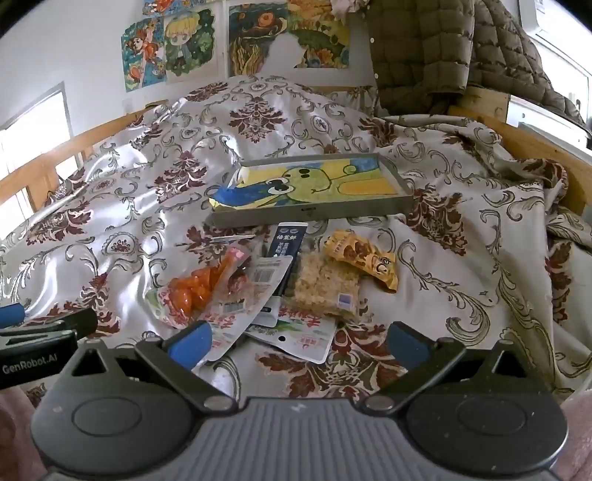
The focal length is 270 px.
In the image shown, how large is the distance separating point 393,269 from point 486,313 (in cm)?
13.4

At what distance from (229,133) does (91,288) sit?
560mm

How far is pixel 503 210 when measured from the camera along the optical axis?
30.1cm

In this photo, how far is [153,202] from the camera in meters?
0.546

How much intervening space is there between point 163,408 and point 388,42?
1.006 m

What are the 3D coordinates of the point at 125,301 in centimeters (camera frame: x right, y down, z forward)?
(-23.5, 5.9, 31.4)

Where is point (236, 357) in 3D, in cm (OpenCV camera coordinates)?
(-6.5, 10.3, 26.5)

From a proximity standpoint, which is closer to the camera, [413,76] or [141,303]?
[141,303]

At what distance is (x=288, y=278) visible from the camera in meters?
0.330

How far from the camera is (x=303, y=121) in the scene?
0.705 meters

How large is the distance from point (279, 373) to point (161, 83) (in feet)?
4.502

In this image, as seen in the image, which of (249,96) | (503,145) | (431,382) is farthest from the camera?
(249,96)

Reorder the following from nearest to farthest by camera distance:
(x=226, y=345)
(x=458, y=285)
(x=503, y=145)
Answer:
(x=226, y=345), (x=458, y=285), (x=503, y=145)

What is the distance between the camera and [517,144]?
370mm

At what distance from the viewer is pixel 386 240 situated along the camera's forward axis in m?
0.397

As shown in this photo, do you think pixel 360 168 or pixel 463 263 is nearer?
pixel 463 263

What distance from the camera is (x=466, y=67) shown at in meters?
0.480

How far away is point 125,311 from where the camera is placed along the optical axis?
0.306 meters

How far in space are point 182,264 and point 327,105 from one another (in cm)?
63.5

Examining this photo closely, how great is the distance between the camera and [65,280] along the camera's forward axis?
31.1 cm

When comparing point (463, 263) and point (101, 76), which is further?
point (101, 76)

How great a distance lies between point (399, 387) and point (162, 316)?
1.072 feet

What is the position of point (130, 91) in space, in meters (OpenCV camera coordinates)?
(-0.858, -0.842, 1.006)
